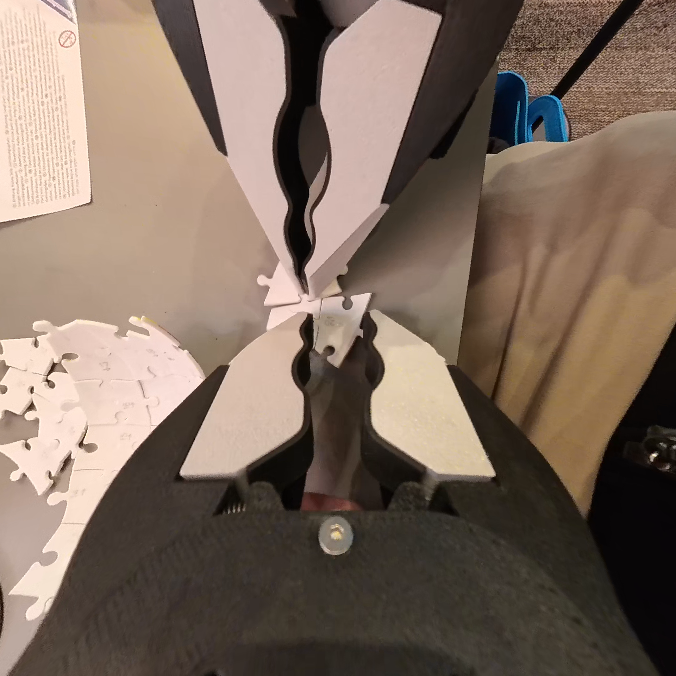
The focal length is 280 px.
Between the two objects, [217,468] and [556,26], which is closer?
[217,468]

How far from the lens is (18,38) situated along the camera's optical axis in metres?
0.184

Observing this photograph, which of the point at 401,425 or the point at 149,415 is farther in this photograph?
the point at 149,415

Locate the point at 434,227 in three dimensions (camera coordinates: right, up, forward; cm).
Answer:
(4.9, 5.6, 14.3)

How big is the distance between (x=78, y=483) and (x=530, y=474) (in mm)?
197

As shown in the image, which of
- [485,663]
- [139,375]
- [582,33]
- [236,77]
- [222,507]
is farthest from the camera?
[582,33]

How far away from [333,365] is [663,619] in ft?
0.478

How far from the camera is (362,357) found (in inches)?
5.69

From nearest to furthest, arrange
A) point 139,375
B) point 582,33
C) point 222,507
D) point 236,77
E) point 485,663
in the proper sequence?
point 485,663, point 222,507, point 236,77, point 139,375, point 582,33

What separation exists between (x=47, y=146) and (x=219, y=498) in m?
0.253

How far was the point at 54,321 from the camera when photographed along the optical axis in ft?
0.566

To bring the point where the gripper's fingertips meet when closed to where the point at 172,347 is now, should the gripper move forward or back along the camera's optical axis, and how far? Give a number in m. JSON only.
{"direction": "back", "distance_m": 0.019}

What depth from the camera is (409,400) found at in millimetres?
80

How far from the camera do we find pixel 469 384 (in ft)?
0.281

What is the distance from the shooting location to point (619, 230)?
0.135 m

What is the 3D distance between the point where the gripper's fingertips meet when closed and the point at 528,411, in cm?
11.1

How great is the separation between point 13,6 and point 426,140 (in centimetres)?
30.8

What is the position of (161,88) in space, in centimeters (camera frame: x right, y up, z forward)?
(-10.6, 15.0, 17.0)

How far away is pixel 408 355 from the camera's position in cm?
9.7

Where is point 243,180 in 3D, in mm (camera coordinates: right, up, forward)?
(-34, 56, 101)

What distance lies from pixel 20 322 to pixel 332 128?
0.223 metres

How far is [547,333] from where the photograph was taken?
0.149 meters

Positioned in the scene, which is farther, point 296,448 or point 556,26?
point 556,26

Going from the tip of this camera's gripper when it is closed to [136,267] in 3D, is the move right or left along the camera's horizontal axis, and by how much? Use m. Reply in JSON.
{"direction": "left", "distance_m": 0.119}

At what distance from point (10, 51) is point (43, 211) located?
0.110 m

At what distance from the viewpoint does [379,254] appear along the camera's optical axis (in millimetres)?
146

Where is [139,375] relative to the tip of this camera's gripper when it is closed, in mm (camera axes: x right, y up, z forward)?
(-101, -30, 1)
